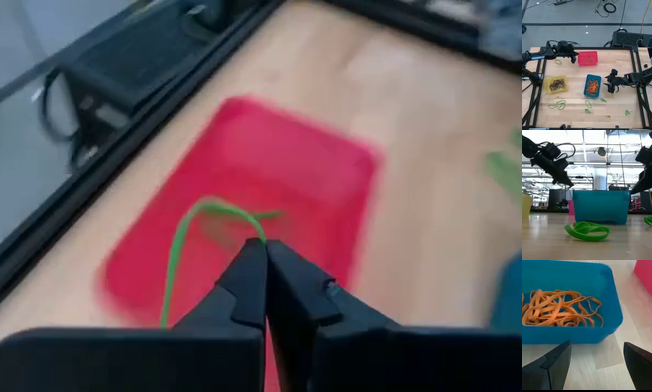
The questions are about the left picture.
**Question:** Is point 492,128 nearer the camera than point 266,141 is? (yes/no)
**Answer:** no

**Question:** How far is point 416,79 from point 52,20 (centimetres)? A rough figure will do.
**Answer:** 206

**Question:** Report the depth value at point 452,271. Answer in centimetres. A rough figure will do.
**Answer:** 30

